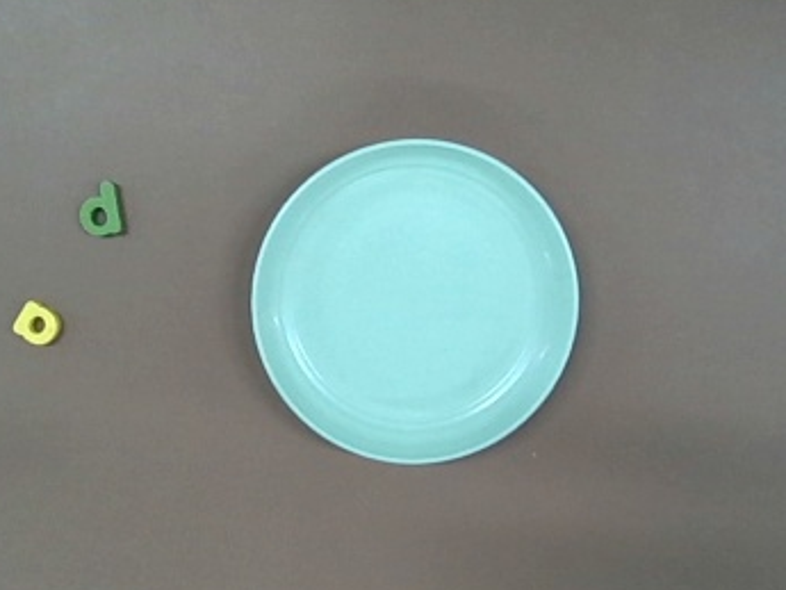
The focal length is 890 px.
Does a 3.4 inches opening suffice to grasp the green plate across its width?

Nope.

